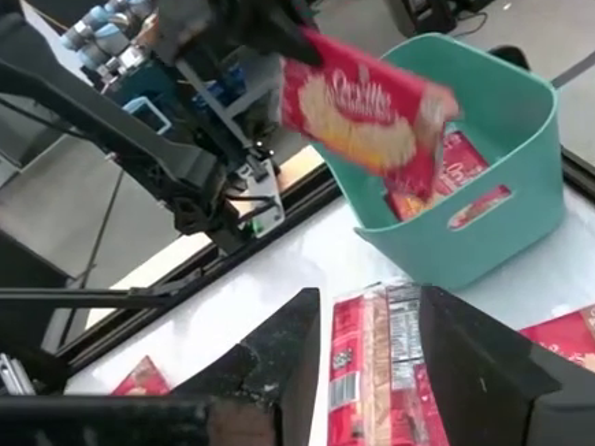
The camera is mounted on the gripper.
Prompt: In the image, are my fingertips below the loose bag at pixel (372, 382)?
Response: No.

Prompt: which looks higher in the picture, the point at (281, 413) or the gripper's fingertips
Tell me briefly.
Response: In the picture, the gripper's fingertips appear higher than the point at (281, 413).

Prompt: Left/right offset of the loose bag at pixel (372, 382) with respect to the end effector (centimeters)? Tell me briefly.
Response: My estimate is 2.9 cm to the right.

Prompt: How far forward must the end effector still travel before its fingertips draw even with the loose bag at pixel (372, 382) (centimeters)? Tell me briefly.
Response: 20.7 cm in the pointing direction.

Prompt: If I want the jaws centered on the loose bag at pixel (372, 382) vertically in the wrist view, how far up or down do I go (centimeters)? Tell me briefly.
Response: Roughly 19.6 cm down.

